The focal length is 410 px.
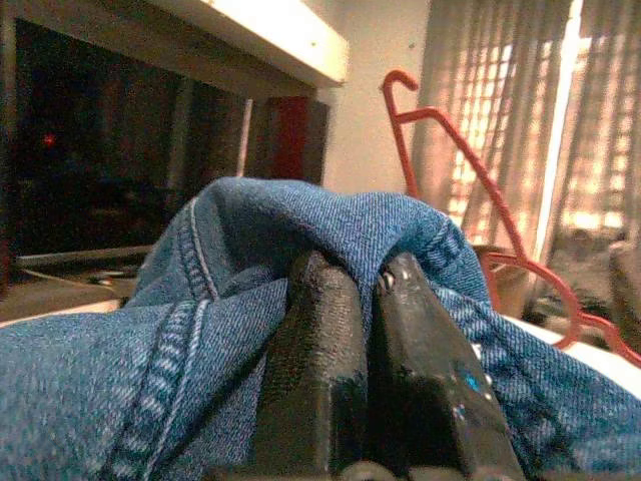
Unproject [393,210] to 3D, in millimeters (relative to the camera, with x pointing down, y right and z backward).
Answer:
(-7, 15, -91)

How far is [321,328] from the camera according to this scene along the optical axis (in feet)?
0.20

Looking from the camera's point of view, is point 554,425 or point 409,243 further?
point 409,243

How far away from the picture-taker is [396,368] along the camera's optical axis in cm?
6.1

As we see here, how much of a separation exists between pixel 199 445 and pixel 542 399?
0.06 m

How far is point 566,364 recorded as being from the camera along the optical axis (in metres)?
0.07

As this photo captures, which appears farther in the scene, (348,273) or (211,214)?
(211,214)

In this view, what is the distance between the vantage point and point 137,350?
7.4 cm

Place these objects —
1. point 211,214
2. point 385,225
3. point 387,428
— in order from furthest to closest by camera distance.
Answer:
point 211,214 > point 385,225 > point 387,428

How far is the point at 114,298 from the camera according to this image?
108.2 cm

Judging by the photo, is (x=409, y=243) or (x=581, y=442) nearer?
(x=581, y=442)

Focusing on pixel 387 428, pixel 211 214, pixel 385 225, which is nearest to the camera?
pixel 387 428

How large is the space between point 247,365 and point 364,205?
42 mm

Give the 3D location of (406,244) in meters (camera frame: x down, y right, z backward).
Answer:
(0.001, 0.018, -0.093)

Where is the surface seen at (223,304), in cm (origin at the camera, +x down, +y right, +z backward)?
(1.5, -2.3, -9.1)

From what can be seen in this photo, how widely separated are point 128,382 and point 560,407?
0.07 m

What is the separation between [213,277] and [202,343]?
0.152ft

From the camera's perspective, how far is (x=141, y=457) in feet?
0.21

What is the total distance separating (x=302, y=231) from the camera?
9.1 centimetres

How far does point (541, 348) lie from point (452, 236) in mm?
40

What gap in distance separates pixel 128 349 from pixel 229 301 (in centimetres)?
2.4

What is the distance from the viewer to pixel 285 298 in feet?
0.29

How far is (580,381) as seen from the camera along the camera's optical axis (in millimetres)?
70
